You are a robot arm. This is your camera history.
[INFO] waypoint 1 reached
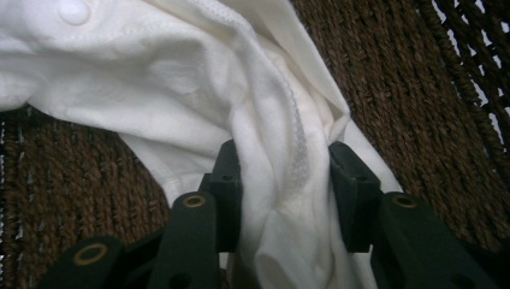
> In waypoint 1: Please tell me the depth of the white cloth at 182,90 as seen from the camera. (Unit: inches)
4.2 inches.
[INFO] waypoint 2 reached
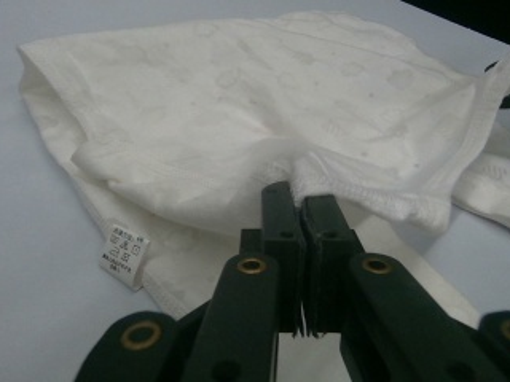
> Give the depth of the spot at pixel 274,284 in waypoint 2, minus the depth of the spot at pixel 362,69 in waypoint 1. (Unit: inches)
-3.1 inches.
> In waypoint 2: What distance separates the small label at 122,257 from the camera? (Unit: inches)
5.4 inches.
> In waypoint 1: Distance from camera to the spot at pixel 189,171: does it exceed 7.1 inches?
Nope.
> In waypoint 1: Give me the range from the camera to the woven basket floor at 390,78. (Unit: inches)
5.6 inches.
